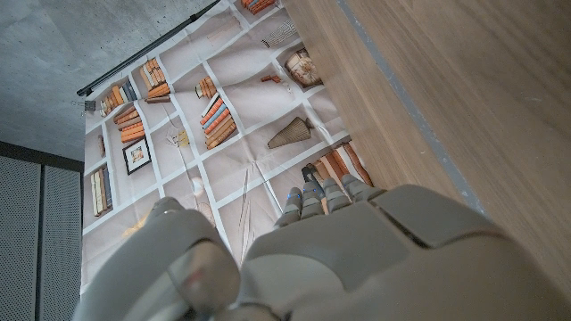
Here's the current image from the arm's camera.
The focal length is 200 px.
Farther one, the spot at pixel (494, 85) or the spot at pixel (386, 53)? Answer: The spot at pixel (386, 53).
Farther one, the spot at pixel (169, 121) or the spot at pixel (86, 52)? Answer: The spot at pixel (86, 52).
Farther one, the spot at pixel (508, 119) or the spot at pixel (386, 113)? Answer: The spot at pixel (386, 113).
How distant is the spot at pixel (508, 119) from the spot at pixel (386, 113)? Answer: Roughly 16.4 centimeters.
Please report the distance between the lens and the spot at pixel (396, 59). Answer: Roughly 23.7 centimeters.
What's the straight distance from the spot at pixel (386, 53) over to the spot at pixel (494, 85)? Answer: Roughly 13.1 centimeters.
